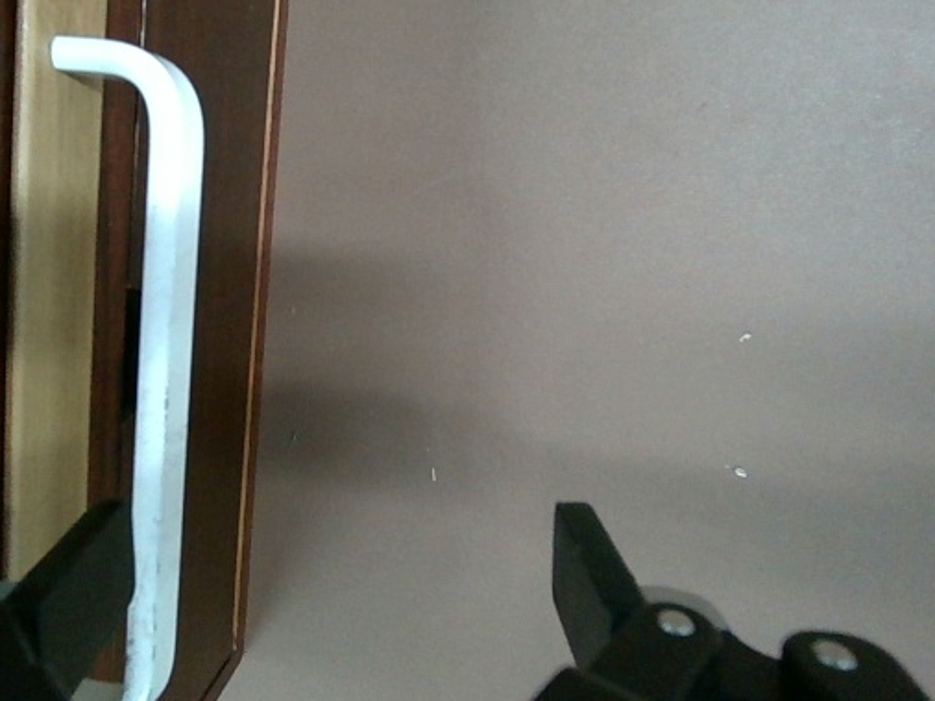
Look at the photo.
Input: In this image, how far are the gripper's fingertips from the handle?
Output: 10.5 cm
